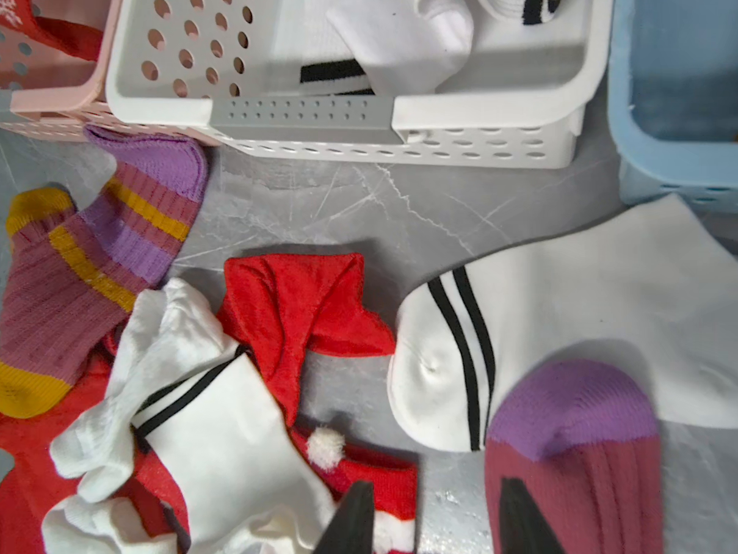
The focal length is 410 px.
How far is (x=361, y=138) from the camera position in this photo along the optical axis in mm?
149

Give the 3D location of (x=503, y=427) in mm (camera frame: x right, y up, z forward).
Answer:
(57, -59, 166)

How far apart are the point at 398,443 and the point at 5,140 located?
41.8 cm

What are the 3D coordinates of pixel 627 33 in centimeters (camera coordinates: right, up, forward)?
(7.2, 6.4, 10.5)

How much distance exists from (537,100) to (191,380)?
22.3 cm

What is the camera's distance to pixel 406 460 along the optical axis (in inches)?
8.20

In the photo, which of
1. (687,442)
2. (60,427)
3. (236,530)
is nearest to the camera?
(687,442)

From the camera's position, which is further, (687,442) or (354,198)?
(354,198)

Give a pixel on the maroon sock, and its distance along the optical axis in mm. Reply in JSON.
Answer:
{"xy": [575, 413], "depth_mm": 160}

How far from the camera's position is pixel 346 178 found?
0.241 metres

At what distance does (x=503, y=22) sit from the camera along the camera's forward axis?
205mm

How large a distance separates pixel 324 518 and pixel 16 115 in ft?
0.824

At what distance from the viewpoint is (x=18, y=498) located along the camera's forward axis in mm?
314

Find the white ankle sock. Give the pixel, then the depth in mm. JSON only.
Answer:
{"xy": [611, 319], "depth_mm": 170}

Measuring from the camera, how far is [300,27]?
26.0 cm

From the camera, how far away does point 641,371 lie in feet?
0.537

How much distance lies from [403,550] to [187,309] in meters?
0.167

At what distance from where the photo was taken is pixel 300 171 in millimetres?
256

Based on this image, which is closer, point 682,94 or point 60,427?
point 682,94
